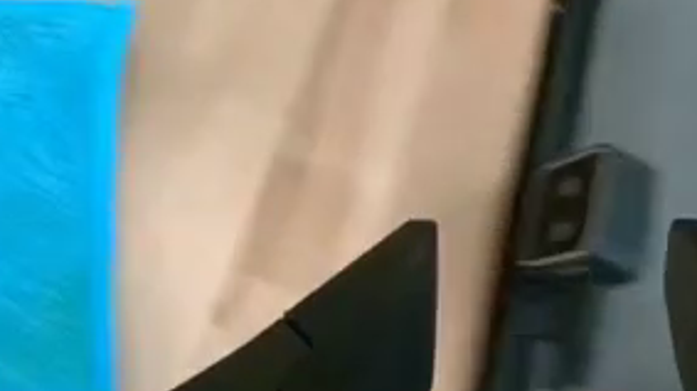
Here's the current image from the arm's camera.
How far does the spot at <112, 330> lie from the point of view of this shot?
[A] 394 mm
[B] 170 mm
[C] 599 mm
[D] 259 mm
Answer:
D
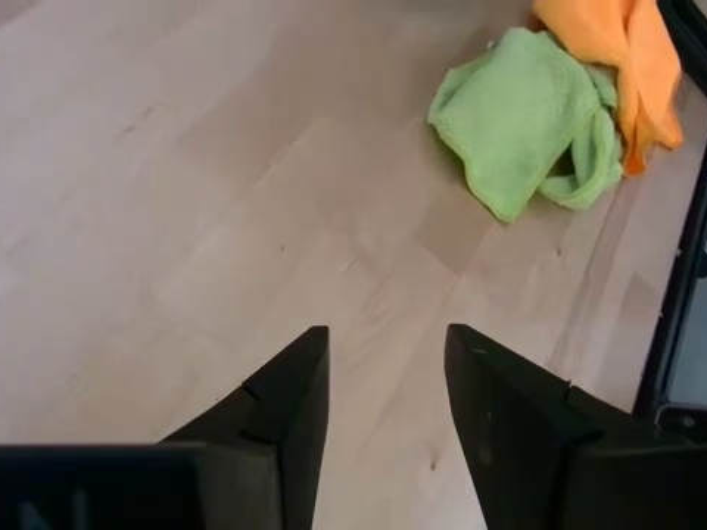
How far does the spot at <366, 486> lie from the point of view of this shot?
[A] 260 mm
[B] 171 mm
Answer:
A
